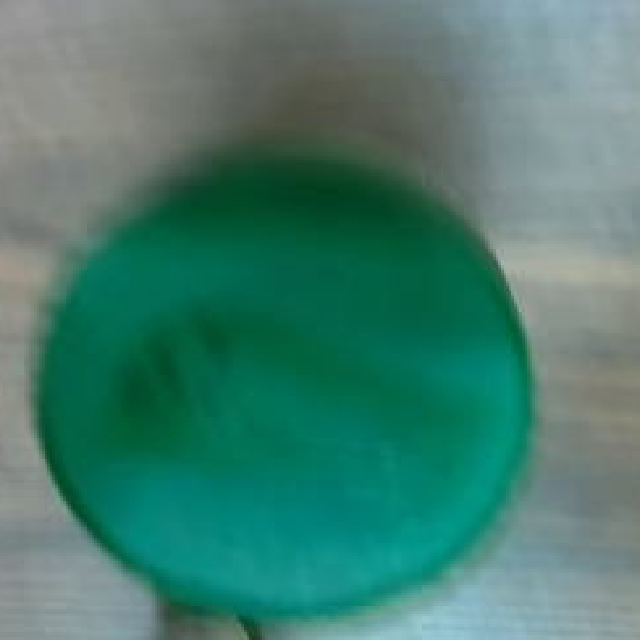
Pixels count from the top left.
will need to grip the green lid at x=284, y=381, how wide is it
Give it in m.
~0.064 meters.
